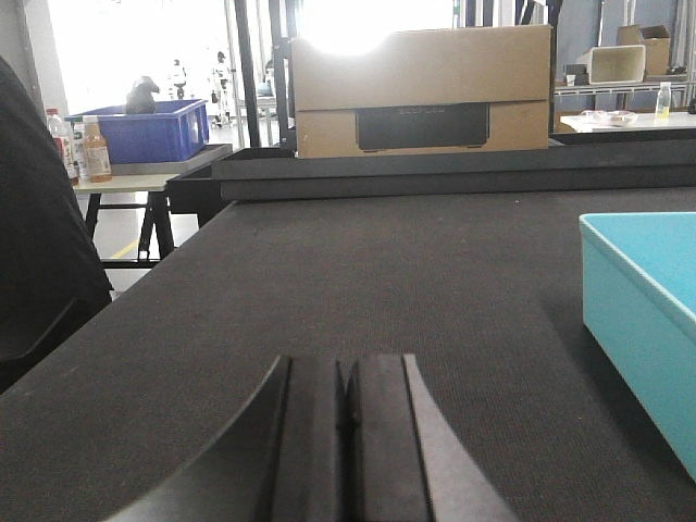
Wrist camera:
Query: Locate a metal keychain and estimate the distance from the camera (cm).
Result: no metal keychain in this image
